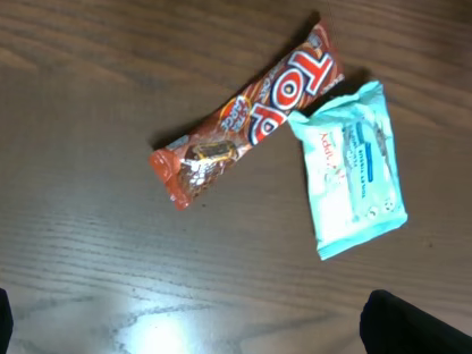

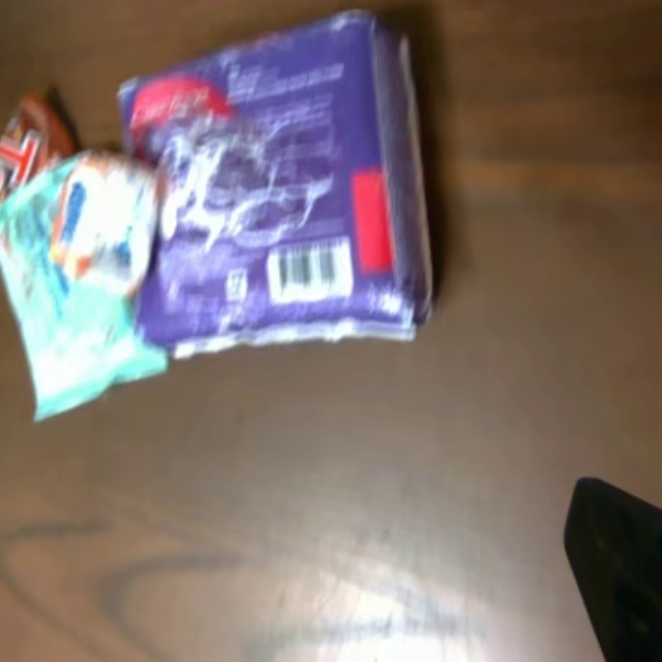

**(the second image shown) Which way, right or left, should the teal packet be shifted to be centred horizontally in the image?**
right

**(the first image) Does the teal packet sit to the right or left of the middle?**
right

